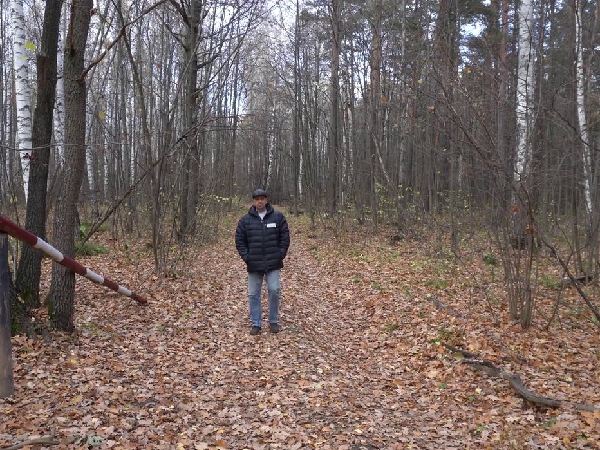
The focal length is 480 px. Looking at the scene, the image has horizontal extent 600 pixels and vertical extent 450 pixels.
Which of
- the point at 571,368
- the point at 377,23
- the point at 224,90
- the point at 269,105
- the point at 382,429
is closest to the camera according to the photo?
the point at 382,429

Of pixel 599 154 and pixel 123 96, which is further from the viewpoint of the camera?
pixel 123 96

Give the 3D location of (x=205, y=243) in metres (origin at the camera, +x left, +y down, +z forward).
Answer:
(2.88, 0.57, 14.57)

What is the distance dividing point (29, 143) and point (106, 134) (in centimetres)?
1700

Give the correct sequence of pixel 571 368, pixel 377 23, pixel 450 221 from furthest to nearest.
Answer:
pixel 377 23, pixel 450 221, pixel 571 368

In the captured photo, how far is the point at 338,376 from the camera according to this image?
5.81 meters

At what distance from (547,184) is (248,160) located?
3692 cm

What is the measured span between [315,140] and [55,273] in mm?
19563

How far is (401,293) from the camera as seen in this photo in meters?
9.57

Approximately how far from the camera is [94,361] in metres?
5.35

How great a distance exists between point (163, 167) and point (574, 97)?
1001 cm

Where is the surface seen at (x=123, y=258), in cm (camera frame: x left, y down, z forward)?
(430, 82, 1168)

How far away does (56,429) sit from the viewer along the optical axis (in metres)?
3.71

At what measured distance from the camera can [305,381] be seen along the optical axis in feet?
18.0

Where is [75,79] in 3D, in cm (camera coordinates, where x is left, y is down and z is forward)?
(277, -179, 588)

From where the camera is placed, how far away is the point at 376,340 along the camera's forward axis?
295 inches

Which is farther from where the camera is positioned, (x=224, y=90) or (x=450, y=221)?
(x=224, y=90)

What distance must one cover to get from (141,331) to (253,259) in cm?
190

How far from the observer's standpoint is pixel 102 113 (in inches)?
288

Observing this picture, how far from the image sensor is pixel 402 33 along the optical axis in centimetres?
1564

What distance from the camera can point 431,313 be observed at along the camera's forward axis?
26.5 ft

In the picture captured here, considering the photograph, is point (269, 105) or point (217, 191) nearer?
point (217, 191)

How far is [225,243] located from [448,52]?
459 inches
